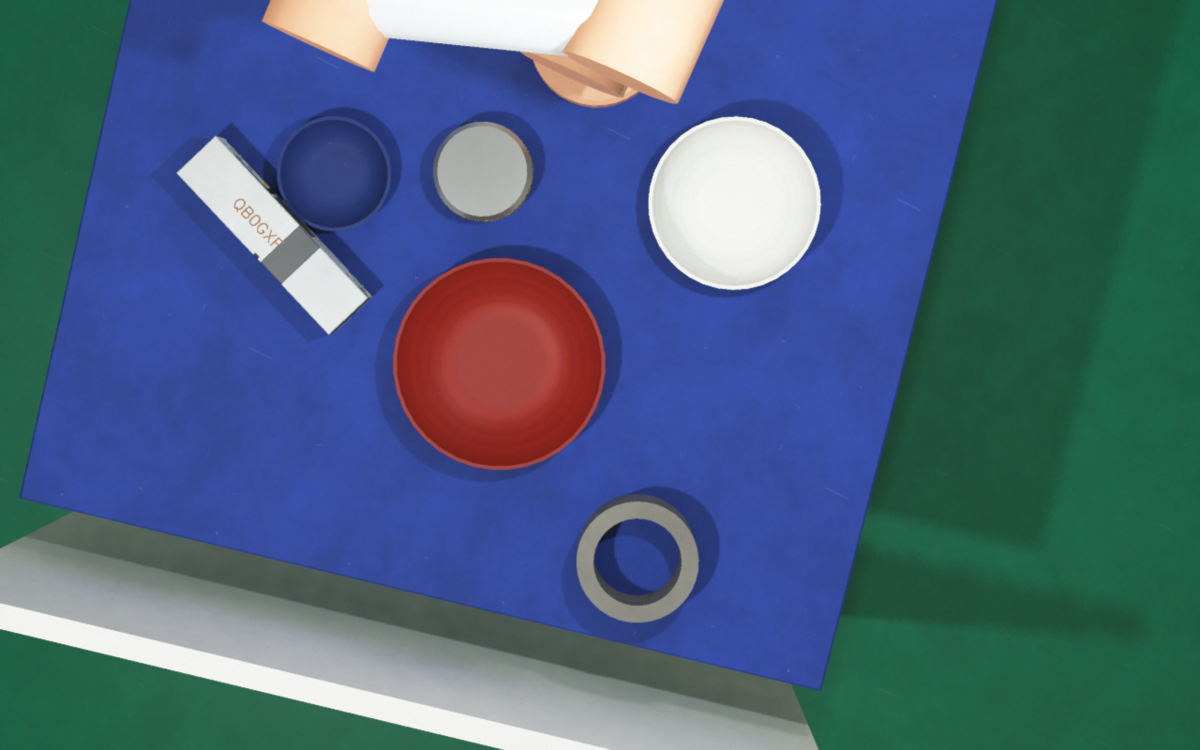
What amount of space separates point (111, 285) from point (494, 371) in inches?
13.60

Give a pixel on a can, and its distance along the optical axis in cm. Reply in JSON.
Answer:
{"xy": [483, 172], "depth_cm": 157.1}

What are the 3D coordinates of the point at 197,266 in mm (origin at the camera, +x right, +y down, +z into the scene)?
(-354, -95, 1613)

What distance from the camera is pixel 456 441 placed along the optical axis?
1599 mm

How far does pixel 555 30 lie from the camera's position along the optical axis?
1.270 m

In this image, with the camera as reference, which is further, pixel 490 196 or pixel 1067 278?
pixel 1067 278

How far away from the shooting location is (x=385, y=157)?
1.580 m

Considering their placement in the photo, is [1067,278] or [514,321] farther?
[1067,278]

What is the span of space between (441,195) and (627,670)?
0.504 meters

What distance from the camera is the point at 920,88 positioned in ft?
5.249

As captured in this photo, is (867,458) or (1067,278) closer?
(867,458)

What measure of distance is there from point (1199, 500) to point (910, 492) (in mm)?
370

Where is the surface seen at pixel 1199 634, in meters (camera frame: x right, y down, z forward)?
(0.773, 0.334, 2.367)

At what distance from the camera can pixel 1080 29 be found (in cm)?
231.3

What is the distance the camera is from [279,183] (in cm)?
158.2

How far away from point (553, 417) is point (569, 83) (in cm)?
28.9

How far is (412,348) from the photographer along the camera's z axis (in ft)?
5.229

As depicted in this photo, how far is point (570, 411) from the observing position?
1601mm
